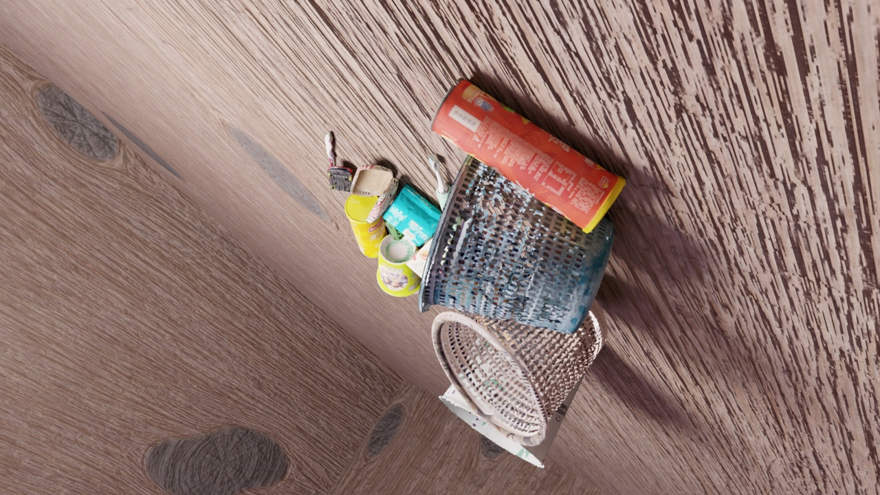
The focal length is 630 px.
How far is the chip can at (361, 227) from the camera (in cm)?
132.6
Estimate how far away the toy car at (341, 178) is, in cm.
121.1
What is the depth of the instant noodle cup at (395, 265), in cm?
136.3
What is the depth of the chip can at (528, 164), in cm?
70.1
